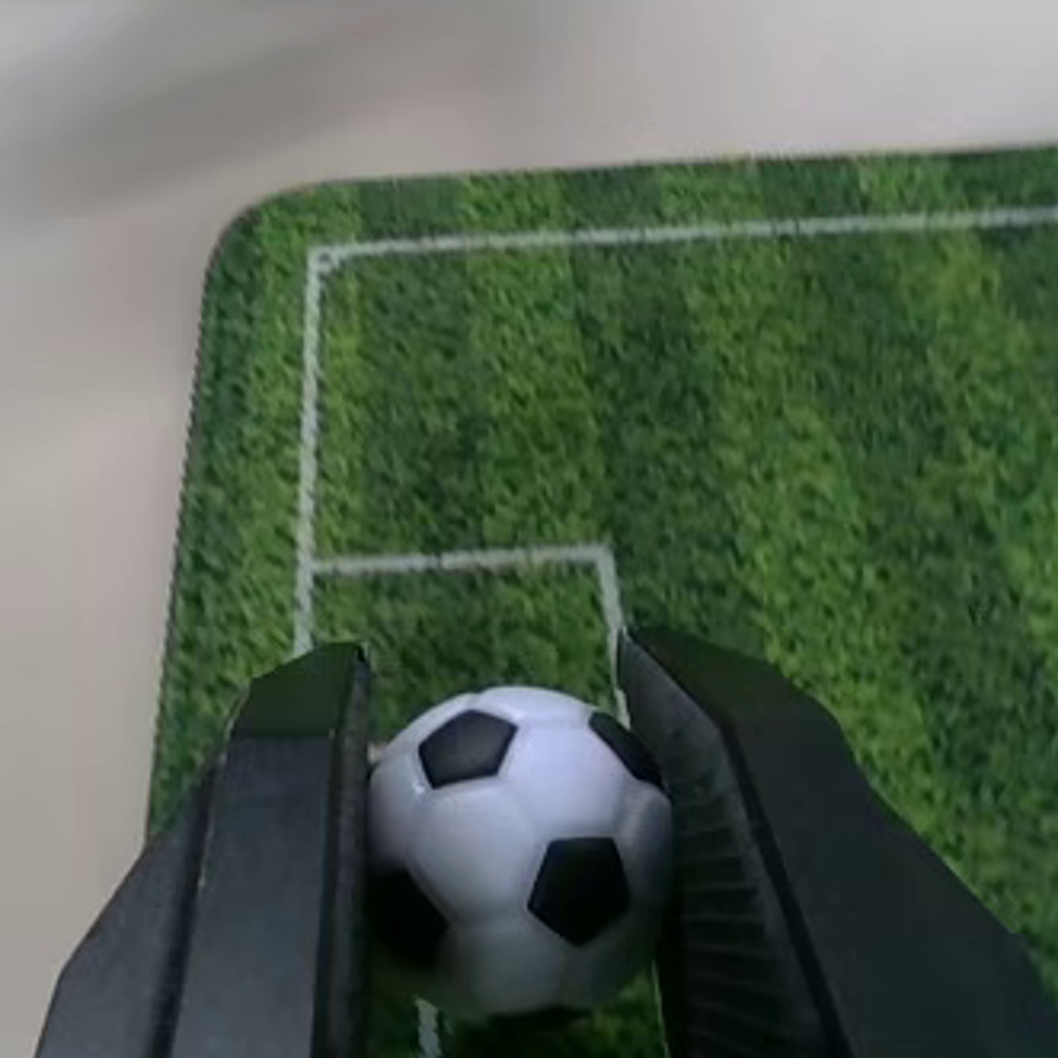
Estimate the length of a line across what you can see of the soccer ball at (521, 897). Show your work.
Physical size ≈ 2.2 cm
Edges: (521, 688), (521, 1014)
Size in the image = 1014 − 688 = 326 px
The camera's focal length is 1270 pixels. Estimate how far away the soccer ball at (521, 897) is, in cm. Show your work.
Depth = focal length × physical size / size in the image = 1270 × 2.2 / 326 = 8.6 cm
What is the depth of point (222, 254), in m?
0.16
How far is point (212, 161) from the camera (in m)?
0.18
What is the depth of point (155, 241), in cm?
16.8
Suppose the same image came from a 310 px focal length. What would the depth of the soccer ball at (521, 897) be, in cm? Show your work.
Depth = focal length × physical size / size in the image = 310 × 2.2 / 326 = 2.1 cm
